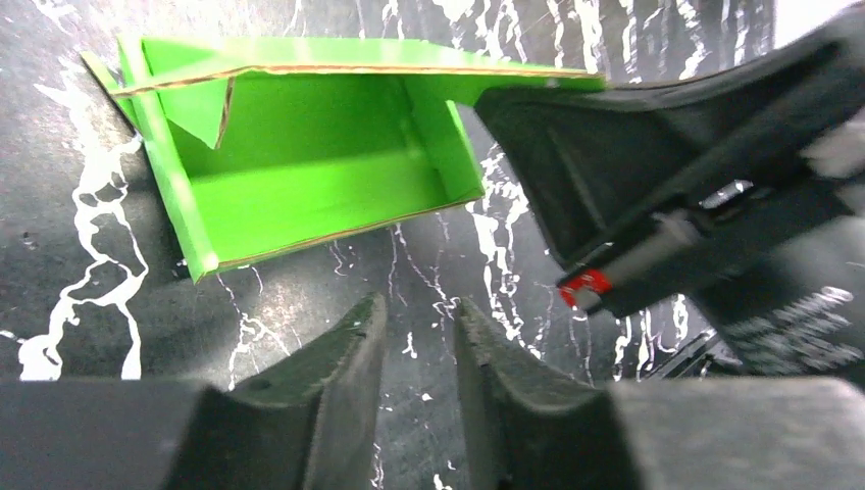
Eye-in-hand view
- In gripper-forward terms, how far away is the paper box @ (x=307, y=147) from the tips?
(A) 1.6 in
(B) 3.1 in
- B
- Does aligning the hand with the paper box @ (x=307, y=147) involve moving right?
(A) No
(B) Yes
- A
